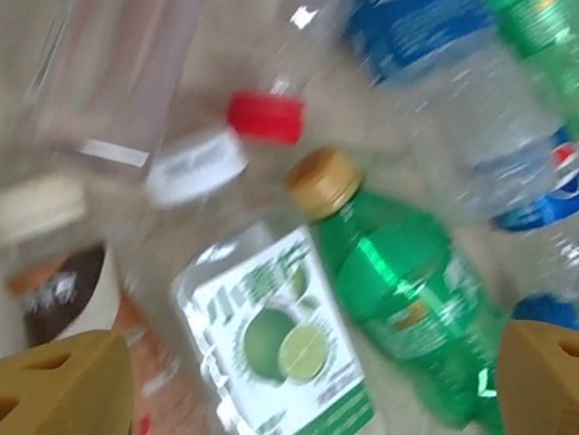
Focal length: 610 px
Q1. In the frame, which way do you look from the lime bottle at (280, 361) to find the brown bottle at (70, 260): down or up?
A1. Up.

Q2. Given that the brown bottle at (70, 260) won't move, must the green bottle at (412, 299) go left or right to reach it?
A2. Left.

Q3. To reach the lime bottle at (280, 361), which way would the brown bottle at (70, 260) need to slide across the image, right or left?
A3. Right.

